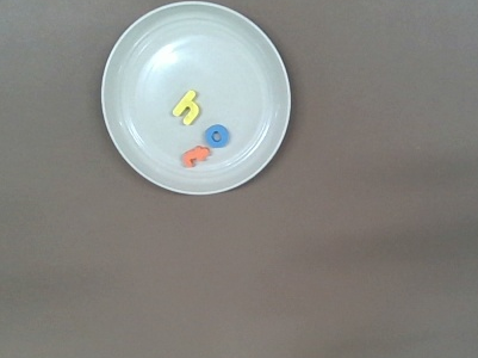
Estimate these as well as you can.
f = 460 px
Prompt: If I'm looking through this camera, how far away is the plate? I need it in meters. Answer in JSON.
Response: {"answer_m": 0.485}

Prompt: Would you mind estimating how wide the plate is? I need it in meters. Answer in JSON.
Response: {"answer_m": 0.198}

